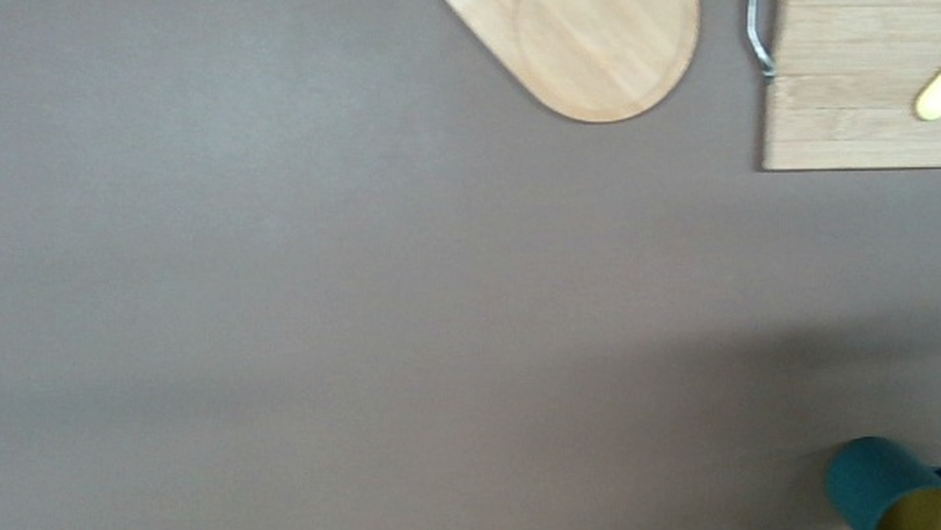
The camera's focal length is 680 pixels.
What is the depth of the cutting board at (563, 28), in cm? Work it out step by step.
Physical size ≈ 16.0 cm
Edge pixels: (470, 28), (697, 28)
Apparent size = 697 − 470 = 227 px
Depth = focal length × physical size ÷ apparent size = 680 × 16.0 ÷ 227 = 47.9 cm
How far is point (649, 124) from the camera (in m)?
0.505
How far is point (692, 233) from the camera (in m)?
0.530
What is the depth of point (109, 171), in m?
0.501
